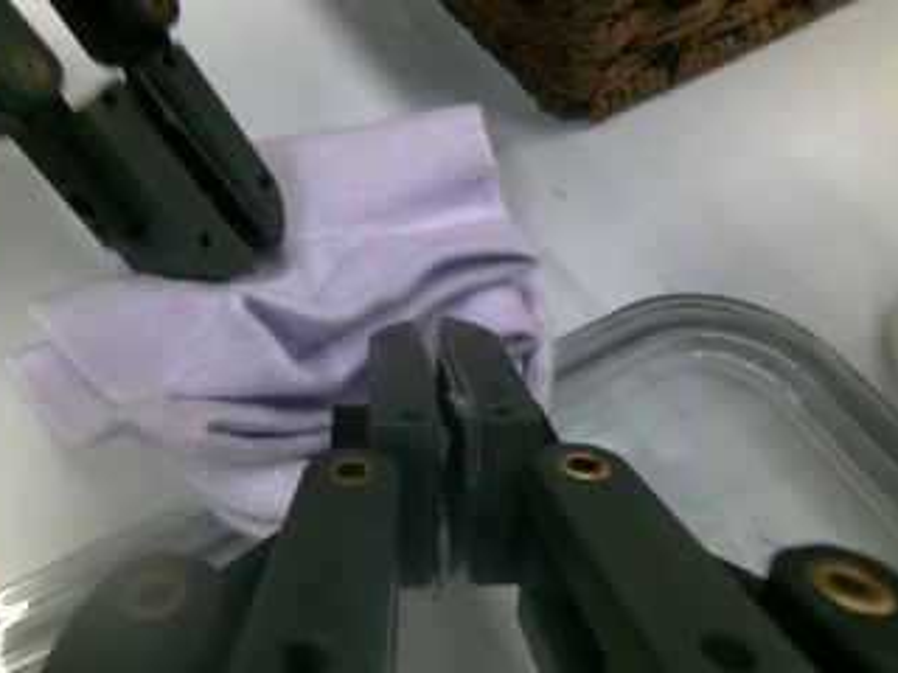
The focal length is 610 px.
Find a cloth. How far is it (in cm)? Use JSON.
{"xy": [211, 368], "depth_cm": 9.6}
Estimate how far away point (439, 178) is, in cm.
11.0
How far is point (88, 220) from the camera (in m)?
0.104
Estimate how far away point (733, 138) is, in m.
0.151
